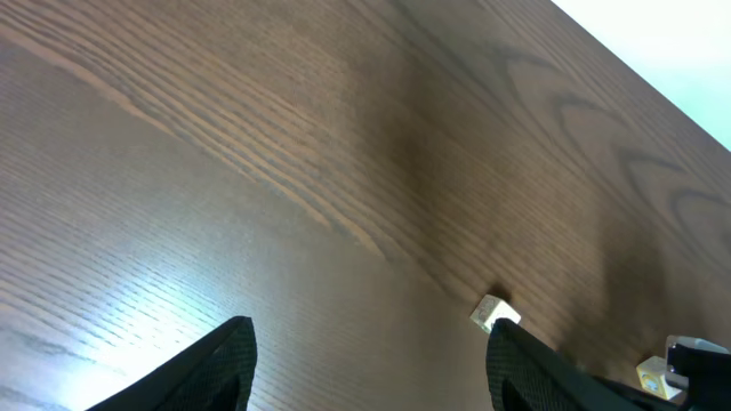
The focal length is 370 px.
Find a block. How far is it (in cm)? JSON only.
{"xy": [493, 308], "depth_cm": 36.2}
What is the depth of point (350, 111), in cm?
36.1
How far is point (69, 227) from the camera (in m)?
0.30
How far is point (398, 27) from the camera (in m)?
0.38
